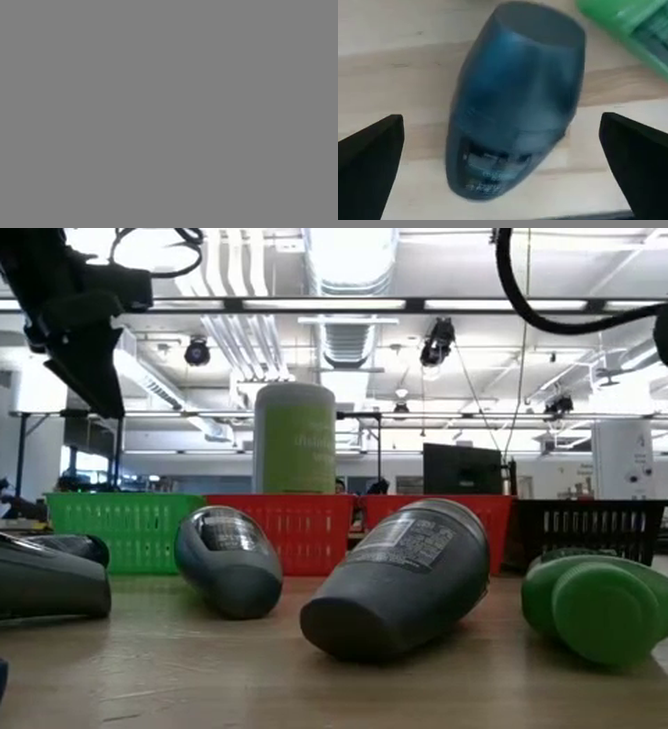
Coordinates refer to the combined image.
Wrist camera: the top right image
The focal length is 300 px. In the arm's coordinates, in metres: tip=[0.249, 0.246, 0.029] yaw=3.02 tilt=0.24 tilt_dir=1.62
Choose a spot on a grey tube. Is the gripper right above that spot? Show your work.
Grey tube: pixel (511, 99)
Going straight down, the gripper lands at: (508, 130)
Offset right in the image ≈ 0.000 m
Offset up in the image ≈ 0.017 m
Image right, in the arm's axes = (cos(yaw), sin(yaw)) = (cos(3.02), sin(3.02)) = (-0.993, 0.121)
Image up, in the arm's axes = (-sin(yaw), cos(yaw)) = (-0.121, -0.993)
Move = offset right × image right + offset up × image up = 0.000 × (-0.993, 0.121) + 0.017 × (-0.121, -0.993) = (-0.002, -0.017) m
Target = tip + move = (0.249, 0.246) + (-0.002, -0.017) = (0.247, 0.229) m
Length of the move = √((-0.002)² + (-0.017)²) = 0.017 m
Lined up (within 0.02 m)? 0.017 < 0.02, so yes
